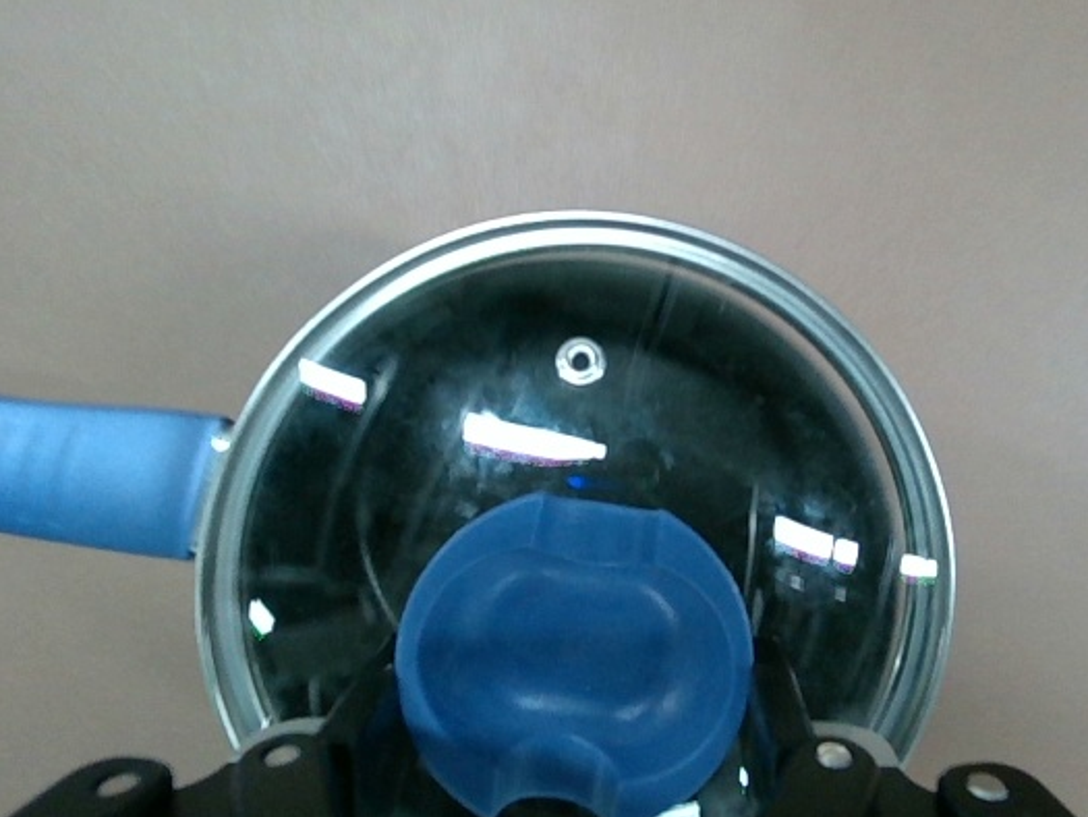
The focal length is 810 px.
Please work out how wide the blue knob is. About 5.8 cm
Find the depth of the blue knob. About 13.3 cm
